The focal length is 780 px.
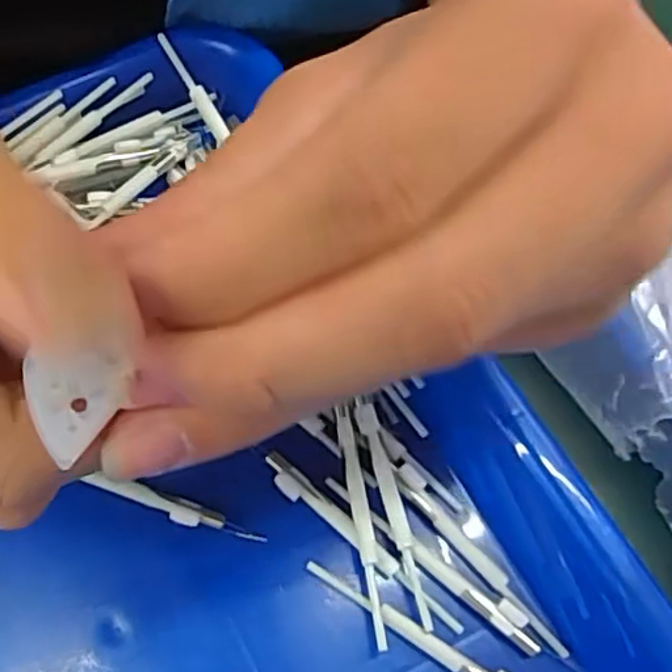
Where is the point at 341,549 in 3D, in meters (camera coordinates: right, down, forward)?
(0.000, 0.061, 0.219)

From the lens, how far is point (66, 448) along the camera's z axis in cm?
12.7

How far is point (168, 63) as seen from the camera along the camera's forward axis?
0.259 metres

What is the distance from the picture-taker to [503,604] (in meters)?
0.214

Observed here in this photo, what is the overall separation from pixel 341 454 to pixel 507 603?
59 mm

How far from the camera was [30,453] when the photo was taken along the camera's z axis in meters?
0.128

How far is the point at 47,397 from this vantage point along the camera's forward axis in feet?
0.418

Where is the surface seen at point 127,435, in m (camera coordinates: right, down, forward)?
(-0.038, 0.018, 0.133)

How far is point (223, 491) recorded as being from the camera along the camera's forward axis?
0.221m

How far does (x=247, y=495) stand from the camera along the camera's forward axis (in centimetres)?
22.2

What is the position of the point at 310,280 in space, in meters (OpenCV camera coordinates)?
(-0.005, -0.007, 0.112)

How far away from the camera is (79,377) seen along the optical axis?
0.424 ft

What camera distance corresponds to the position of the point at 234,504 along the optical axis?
0.722 ft

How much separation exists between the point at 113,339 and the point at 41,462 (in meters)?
0.034

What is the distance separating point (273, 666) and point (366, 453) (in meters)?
0.064
